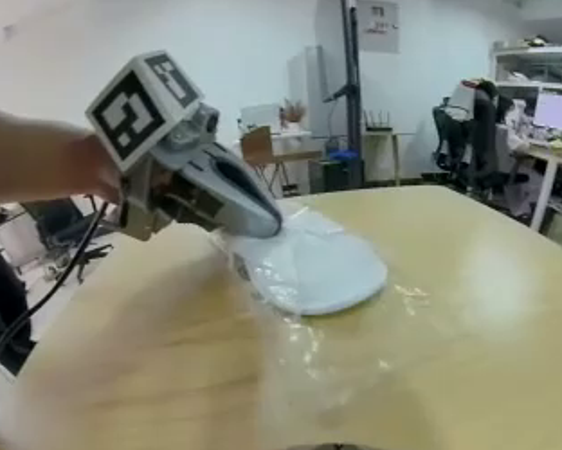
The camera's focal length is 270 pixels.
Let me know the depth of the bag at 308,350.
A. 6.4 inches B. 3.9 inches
A. 6.4 inches
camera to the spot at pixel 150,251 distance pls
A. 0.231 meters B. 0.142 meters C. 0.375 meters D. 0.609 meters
C. 0.375 meters
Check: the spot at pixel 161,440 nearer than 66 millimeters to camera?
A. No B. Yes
A. No
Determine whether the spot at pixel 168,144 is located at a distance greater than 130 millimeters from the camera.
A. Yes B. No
A. Yes
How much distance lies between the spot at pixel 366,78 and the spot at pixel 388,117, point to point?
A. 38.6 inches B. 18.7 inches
B. 18.7 inches
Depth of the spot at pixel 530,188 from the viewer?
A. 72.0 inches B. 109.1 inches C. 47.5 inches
A. 72.0 inches
